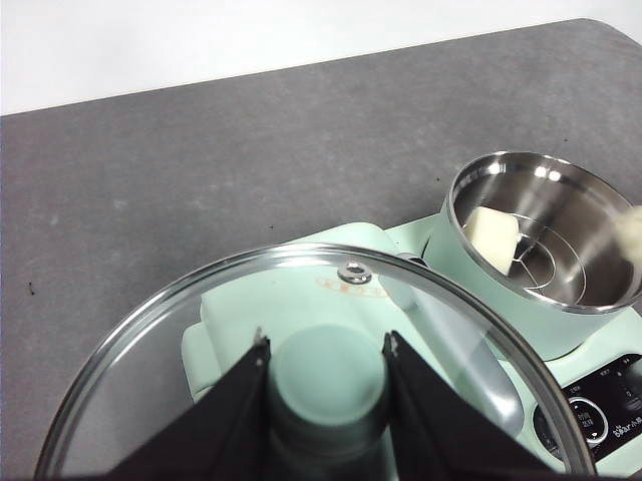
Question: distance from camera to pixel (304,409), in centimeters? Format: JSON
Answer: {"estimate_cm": 9.7}

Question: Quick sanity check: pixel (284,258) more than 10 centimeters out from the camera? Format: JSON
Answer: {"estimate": true}

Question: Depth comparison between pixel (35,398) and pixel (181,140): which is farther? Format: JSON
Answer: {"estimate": "pixel (181,140)"}

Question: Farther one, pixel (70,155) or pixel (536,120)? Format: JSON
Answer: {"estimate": "pixel (536,120)"}

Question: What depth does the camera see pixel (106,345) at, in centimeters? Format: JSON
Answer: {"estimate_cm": 15.3}

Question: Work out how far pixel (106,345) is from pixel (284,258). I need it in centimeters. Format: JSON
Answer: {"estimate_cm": 7.3}

